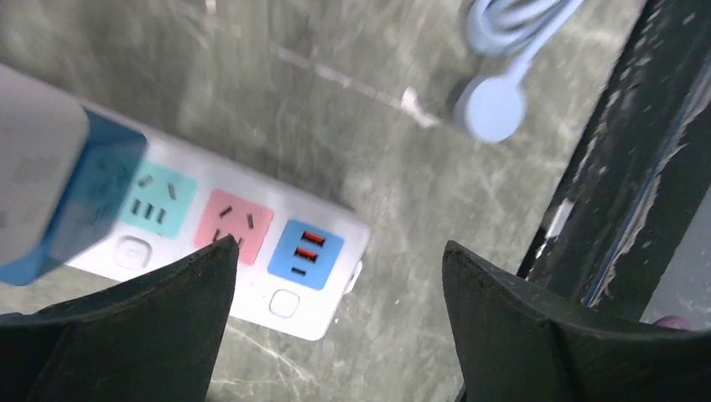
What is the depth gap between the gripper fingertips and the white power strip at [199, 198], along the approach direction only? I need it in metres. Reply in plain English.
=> 0.038m ahead.
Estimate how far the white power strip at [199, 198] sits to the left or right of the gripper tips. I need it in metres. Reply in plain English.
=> 0.075m left, roughly.
